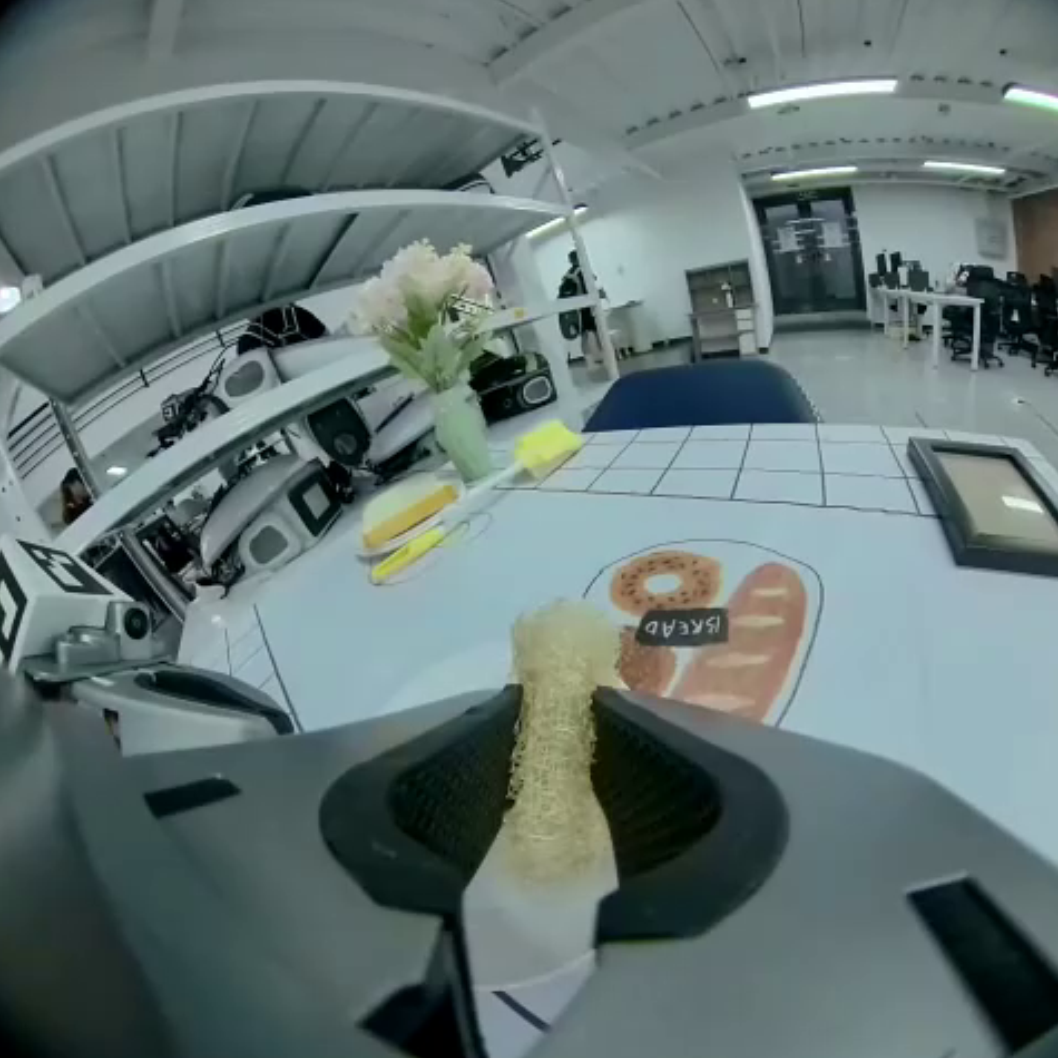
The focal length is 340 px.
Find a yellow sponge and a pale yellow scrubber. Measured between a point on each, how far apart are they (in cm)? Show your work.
Yellow sponge: at (424, 495), depth ≈ 35.2 cm
Pale yellow scrubber: at (566, 647), depth ≈ 10.5 cm
Difference across the image ≈ 16.4 cm
Depth difference = 35.2 - 10.5 = 24.7 cm
Total distance = √(difference across the image² + depth difference²) = √(16.4² + 24.7²) = 29.6 cm
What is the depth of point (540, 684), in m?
0.099
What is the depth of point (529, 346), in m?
1.755
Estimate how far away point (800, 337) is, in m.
3.648
